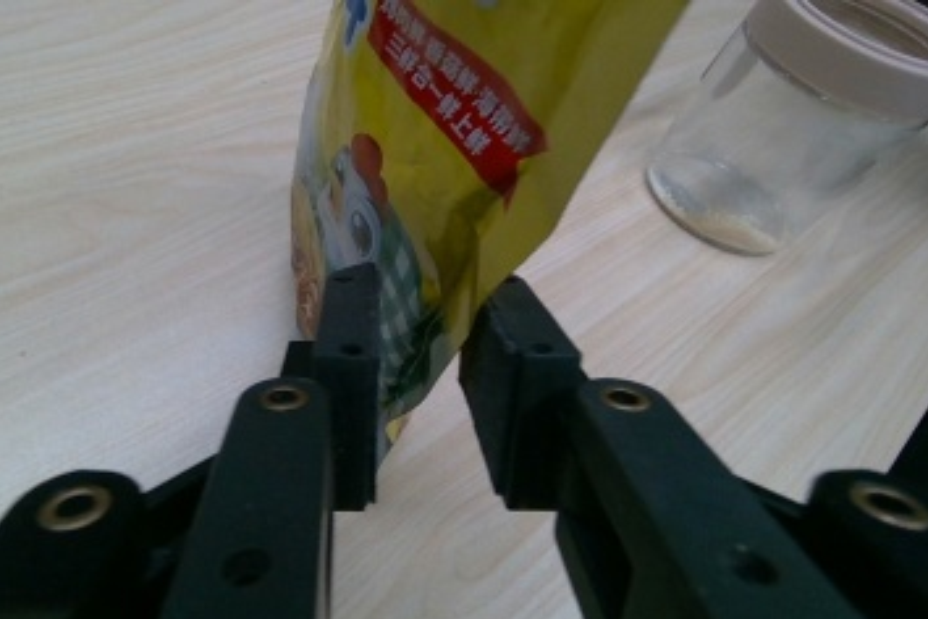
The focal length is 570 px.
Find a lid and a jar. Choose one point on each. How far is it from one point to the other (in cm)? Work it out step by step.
Lid: at (855, 45), depth ≈ 19.3 cm
Jar: at (816, 95), depth ≈ 20.7 cm
Offset across the image ≈ 1.2 cm
Depth offset = 20.7 - 19.3 = 1.4 cm
Total distance = √(offset across the image² + depth offset²) = √(1.2² + 1.4²) = 1.8 cm
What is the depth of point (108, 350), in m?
0.179
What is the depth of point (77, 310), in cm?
18.5
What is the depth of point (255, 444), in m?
0.066
